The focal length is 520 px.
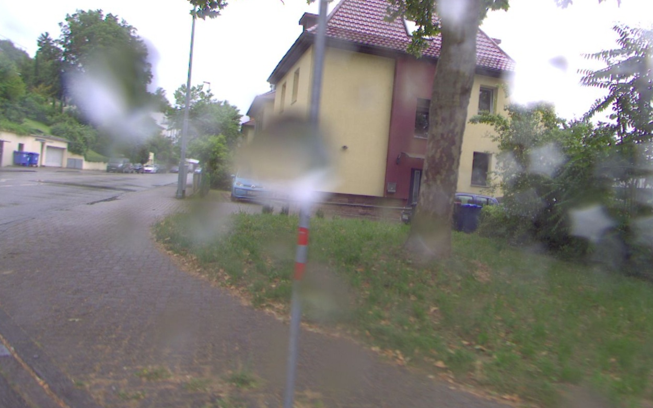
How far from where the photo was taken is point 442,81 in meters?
7.11

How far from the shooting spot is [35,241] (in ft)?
26.7

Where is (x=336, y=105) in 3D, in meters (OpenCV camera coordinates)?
(0.45, -3.95, 21.33)

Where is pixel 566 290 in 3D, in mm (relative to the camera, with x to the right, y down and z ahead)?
(3361, 1165, 6987)

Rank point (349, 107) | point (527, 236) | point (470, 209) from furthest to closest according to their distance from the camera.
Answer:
point (349, 107) > point (470, 209) > point (527, 236)

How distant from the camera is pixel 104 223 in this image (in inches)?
419

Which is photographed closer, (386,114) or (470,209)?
(470,209)

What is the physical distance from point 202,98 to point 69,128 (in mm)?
32112

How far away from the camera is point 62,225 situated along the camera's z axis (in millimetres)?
9911

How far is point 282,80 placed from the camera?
2866 centimetres

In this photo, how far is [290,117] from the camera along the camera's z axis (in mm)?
25091

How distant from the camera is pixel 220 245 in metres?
8.25

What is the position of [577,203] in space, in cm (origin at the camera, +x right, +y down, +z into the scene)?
(578, -1, 1145)

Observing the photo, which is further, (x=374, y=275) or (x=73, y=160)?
(x=73, y=160)

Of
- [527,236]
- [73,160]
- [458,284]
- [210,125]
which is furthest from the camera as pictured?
[73,160]

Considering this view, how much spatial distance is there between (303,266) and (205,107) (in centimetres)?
3287

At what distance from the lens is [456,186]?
24.5ft

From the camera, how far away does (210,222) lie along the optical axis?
38.0 feet

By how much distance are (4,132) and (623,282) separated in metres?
52.0

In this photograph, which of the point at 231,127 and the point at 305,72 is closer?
the point at 305,72

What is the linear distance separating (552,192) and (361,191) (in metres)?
11.4

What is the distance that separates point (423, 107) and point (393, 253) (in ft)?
51.8

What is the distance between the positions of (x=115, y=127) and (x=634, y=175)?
3268 inches
